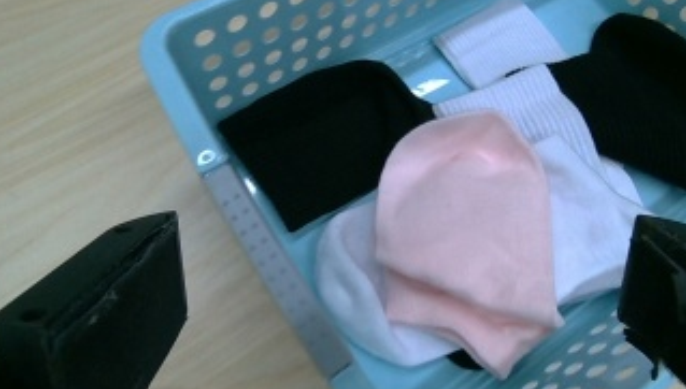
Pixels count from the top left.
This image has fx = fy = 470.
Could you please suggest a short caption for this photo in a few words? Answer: Assorted socks in a plastic basket
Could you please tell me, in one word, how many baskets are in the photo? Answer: One
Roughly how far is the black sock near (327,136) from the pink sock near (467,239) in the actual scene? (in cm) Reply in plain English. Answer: I get 9.2 centimeters.
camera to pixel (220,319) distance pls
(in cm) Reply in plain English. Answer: Estimated at 22.7 centimeters.
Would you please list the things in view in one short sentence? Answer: There are black, white and pink socks in a light blue basket on a wooden surface, with dark gripper fingers at the edges.
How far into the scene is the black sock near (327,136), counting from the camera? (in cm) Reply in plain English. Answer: Around 25.0 centimeters.
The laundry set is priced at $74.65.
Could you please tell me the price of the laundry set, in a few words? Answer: $74.65
